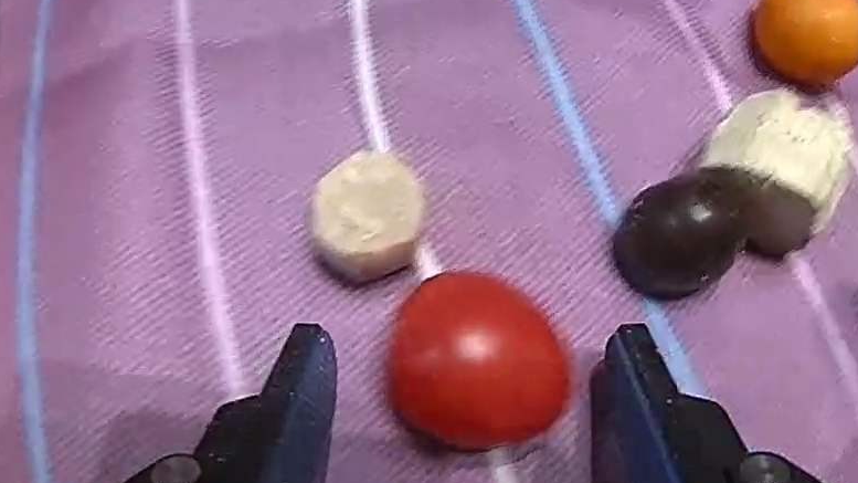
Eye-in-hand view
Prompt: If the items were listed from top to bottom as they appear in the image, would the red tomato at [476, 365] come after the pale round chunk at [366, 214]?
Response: yes

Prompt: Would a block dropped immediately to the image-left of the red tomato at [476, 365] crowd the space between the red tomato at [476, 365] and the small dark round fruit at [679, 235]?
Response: no

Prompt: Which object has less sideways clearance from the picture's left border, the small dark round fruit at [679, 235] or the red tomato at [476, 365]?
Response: the red tomato

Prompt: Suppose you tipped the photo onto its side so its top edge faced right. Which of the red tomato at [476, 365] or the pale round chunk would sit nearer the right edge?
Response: the pale round chunk

